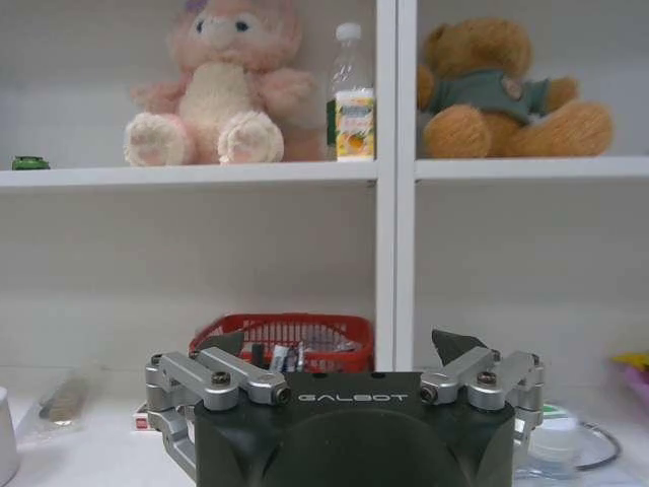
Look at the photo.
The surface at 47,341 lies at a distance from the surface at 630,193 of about 40.6 inches.
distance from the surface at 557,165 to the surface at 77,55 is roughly 29.6 inches
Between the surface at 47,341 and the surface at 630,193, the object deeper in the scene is the surface at 47,341.
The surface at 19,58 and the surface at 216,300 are 21.4 inches apart.
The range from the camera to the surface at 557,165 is 15.2 inches.
